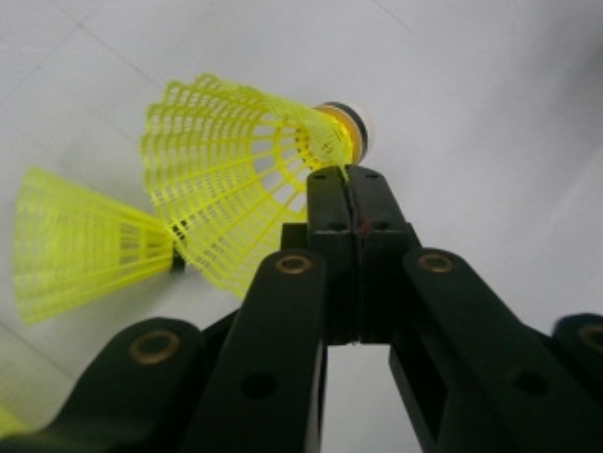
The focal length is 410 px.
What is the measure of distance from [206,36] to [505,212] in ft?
0.640

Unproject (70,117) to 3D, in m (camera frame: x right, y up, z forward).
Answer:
(-0.115, 0.054, 0.206)

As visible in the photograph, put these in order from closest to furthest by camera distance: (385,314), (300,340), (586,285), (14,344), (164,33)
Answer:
(300,340) → (385,314) → (14,344) → (164,33) → (586,285)

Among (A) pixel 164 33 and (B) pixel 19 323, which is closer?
(B) pixel 19 323

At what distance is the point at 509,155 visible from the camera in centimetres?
23.8

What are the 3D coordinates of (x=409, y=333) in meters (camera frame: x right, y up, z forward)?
(0.021, -0.021, 0.078)

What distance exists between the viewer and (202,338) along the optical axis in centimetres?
6.4

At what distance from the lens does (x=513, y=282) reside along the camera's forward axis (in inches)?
9.11

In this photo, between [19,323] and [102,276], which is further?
[19,323]

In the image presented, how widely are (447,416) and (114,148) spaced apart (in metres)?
0.199

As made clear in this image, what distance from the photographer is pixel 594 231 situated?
0.241m

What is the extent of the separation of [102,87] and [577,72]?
280 mm

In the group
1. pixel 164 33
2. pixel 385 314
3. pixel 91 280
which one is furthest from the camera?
pixel 164 33

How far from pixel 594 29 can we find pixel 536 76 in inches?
2.24

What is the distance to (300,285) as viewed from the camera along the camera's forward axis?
0.073 metres

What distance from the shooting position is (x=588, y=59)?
251mm

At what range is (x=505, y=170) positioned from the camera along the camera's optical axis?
236 millimetres

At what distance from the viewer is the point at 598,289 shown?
0.782 ft

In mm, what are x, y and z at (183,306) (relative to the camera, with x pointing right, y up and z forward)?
(-58, -40, 206)

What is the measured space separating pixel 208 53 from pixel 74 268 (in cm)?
12.9

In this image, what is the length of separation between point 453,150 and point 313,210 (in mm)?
166

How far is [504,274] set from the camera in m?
0.231

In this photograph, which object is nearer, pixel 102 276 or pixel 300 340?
pixel 300 340
